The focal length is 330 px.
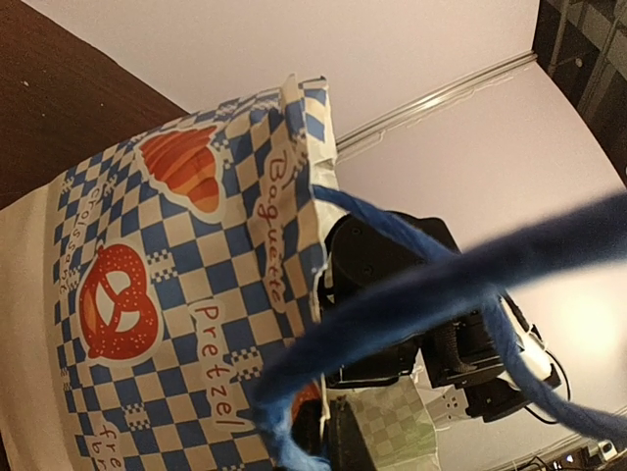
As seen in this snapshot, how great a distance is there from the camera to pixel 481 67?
2.750 ft

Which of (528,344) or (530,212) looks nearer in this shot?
(528,344)

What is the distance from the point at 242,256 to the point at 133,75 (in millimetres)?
578

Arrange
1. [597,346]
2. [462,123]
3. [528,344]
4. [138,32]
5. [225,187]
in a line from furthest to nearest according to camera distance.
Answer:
[462,123] → [597,346] → [138,32] → [528,344] → [225,187]

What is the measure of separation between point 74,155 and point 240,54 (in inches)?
15.82

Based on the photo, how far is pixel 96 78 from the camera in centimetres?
40.0

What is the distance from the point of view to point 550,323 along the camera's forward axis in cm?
67.1

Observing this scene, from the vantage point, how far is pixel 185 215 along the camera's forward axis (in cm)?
15.7

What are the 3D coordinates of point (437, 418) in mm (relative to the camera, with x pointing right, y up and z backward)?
(173, -262, -431)

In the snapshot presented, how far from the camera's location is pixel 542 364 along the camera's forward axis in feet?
0.981

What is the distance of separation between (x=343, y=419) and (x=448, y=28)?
2.931 ft

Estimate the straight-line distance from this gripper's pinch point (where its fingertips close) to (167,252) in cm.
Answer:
11.4

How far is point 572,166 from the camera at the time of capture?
0.712m

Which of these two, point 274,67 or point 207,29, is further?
point 274,67

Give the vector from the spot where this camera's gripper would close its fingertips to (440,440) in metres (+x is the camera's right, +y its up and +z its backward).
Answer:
(0.299, -0.445, -0.612)

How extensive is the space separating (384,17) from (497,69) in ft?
1.519

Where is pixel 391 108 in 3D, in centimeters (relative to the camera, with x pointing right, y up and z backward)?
(20.4, 40.6, -91.1)

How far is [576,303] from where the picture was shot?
65.0cm

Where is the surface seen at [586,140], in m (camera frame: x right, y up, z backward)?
(0.754, 0.297, -0.703)

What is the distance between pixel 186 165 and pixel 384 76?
77.0cm

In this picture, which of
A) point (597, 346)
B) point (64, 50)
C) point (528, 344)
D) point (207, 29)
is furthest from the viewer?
point (597, 346)

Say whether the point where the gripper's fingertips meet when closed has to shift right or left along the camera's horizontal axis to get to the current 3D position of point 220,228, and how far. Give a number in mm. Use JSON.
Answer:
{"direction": "left", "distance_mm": 50}

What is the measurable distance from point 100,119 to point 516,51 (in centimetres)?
111.3

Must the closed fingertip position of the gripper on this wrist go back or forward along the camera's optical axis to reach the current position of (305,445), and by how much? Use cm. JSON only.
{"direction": "back", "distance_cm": 2.7}

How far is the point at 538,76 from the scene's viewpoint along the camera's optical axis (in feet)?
2.595

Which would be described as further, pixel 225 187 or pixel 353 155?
pixel 353 155

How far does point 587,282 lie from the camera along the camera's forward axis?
0.648m
